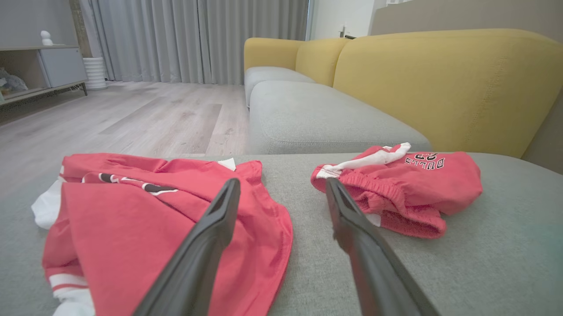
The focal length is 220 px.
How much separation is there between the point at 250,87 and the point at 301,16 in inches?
88.15

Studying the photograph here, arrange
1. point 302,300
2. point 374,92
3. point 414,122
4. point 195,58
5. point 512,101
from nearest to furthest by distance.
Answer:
point 302,300 < point 512,101 < point 414,122 < point 374,92 < point 195,58

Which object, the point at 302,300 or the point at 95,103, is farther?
the point at 95,103

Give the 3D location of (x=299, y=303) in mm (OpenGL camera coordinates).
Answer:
(14, -104, -163)

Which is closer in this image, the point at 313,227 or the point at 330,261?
the point at 330,261

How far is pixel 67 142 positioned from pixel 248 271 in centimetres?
164.9

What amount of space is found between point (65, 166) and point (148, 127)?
1.505 meters

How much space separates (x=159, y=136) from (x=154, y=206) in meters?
1.404

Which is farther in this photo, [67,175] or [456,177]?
[456,177]

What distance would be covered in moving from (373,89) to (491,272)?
1.063 meters

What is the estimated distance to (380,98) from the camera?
1.028m

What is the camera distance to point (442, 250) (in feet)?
0.694

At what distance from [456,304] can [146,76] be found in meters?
3.968

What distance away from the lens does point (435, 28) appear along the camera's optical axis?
1.079 meters

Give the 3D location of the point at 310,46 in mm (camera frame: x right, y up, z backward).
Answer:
(278, 1178, -2062)

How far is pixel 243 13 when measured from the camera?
3009 millimetres

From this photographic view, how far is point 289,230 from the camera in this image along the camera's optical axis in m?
0.211

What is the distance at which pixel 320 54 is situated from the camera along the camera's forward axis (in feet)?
5.851

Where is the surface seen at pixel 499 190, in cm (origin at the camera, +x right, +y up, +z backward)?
(34.1, -3.5, -32.4)

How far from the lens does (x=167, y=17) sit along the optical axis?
285.9 cm

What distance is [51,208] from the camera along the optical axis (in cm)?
22.3

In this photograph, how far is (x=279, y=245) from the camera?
0.625 feet

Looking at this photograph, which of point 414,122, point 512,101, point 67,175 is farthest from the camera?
point 414,122
